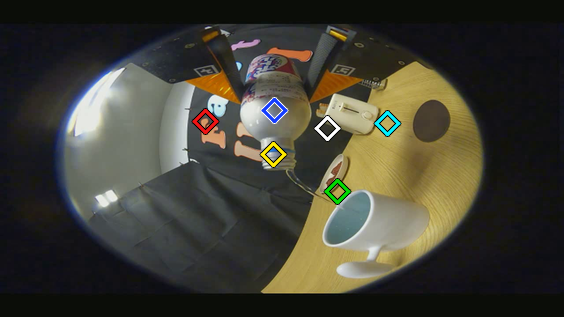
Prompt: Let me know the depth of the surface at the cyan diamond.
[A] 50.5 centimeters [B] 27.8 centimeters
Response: B

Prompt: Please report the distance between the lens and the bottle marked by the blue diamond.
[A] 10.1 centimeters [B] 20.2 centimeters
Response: A

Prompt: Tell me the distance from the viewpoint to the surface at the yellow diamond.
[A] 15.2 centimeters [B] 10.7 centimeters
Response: B

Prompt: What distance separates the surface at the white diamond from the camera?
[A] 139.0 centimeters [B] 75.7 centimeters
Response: B

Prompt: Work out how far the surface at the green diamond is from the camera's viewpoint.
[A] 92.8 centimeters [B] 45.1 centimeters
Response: B

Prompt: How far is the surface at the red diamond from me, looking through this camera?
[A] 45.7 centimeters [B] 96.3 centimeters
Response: B

